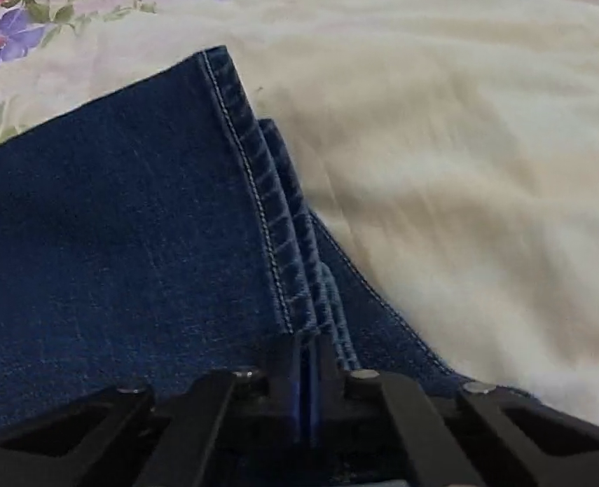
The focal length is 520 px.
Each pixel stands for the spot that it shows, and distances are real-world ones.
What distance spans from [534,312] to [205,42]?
0.804 ft

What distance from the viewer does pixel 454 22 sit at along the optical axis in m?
0.295

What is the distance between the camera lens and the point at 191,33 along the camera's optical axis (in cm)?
32.2

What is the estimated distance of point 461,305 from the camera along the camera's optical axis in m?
0.179

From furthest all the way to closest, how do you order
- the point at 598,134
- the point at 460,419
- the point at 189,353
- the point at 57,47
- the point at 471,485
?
the point at 57,47, the point at 598,134, the point at 189,353, the point at 460,419, the point at 471,485

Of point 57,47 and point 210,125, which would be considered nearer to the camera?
point 210,125

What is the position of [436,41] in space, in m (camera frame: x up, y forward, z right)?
(0.113, 0.273, 0.076)

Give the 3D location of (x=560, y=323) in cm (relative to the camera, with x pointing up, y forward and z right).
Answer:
(-2.8, 16.3, 8.9)

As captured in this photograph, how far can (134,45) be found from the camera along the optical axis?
323 mm

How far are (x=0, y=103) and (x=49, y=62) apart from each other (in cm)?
5.0

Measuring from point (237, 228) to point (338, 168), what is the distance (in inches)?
2.62

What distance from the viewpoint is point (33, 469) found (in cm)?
6.0

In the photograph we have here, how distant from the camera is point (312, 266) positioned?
175 mm

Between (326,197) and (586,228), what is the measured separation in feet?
0.354

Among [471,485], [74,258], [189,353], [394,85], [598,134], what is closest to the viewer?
[471,485]

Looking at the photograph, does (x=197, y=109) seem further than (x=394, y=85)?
No

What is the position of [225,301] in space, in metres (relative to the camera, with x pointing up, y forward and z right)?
(-0.019, 0.171, -0.024)

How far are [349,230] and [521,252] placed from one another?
0.068 metres

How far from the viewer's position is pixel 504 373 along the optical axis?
159 mm

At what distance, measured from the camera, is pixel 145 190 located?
190 mm

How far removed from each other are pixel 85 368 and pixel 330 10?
27.2 centimetres

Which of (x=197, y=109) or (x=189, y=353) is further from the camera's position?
(x=197, y=109)

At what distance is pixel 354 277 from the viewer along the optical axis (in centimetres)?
19.1
